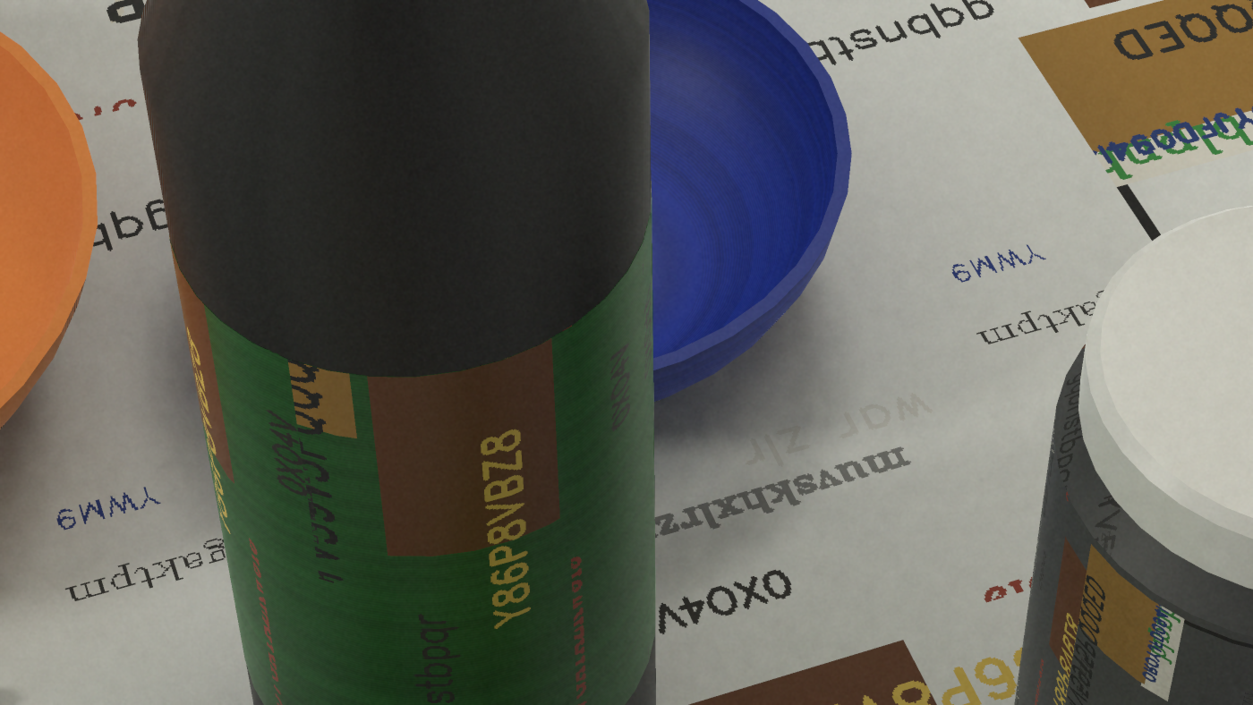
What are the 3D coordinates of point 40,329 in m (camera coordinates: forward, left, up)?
(0.632, 0.122, 0.005)

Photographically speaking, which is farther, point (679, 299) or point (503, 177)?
point (679, 299)

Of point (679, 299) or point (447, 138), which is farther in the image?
point (679, 299)

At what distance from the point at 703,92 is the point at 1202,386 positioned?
25.1 centimetres

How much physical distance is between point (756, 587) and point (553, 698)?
0.324ft

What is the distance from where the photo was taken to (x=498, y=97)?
0.424m

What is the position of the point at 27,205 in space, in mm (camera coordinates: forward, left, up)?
(660, 130, 32)

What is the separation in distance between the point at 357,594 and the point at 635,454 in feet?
0.167

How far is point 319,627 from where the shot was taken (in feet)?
1.665

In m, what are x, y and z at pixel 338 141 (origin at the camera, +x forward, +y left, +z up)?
(0.423, 0.040, 0.029)

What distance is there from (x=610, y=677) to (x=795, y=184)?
0.531 ft

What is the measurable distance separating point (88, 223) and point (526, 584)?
17.3cm

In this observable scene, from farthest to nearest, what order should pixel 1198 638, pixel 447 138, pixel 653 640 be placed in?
pixel 653 640, pixel 1198 638, pixel 447 138

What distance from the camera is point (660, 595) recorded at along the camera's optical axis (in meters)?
0.614

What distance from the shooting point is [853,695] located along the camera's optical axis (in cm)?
59.7

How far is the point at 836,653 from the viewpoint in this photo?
604 mm

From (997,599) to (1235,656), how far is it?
0.528ft

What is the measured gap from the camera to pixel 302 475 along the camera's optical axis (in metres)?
0.477

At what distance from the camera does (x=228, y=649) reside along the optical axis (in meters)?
0.606

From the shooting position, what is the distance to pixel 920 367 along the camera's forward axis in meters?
0.654

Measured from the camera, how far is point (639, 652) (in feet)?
1.786

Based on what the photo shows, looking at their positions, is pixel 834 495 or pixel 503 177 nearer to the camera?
pixel 503 177

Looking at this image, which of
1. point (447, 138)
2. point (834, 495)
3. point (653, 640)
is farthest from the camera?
point (834, 495)
